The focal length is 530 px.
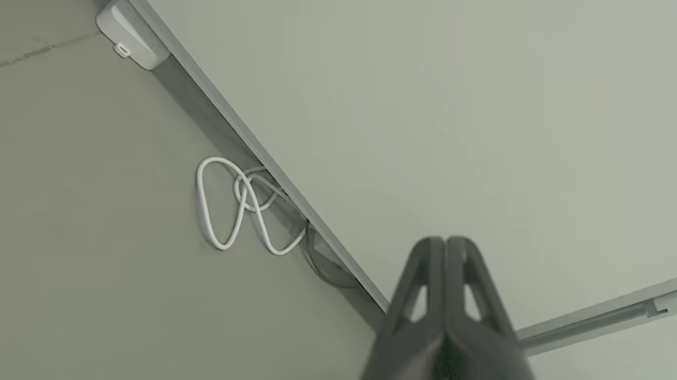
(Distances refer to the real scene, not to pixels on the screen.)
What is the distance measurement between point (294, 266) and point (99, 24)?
430mm

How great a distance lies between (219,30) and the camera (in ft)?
2.448

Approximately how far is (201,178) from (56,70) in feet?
0.695

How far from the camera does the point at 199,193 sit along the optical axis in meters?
0.789

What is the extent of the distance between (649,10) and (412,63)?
0.981ft

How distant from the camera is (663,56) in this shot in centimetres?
58.7

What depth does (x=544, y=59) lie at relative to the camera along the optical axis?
63.5 centimetres

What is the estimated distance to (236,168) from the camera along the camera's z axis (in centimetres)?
86.1

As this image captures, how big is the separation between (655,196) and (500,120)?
0.253m

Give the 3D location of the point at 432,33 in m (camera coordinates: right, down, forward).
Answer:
(0.118, -0.198, 0.663)

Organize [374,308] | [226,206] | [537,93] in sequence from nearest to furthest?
[537,93], [226,206], [374,308]

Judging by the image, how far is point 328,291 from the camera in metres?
0.927

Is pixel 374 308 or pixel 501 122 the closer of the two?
pixel 501 122

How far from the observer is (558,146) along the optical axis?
68.4cm

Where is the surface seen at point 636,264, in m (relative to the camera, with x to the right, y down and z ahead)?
(0.462, 0.117, 0.739)

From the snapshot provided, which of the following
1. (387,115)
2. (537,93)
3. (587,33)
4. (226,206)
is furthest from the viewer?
(226,206)

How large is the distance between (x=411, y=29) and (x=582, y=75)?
0.225 meters

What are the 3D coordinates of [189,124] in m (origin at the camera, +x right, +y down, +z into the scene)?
(-0.211, -0.094, 0.834)

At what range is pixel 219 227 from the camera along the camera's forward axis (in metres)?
0.791

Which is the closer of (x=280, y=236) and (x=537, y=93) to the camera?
(x=537, y=93)

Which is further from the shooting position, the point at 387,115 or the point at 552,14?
the point at 387,115

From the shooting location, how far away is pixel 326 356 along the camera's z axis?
2.787 ft

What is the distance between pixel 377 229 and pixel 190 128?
312mm
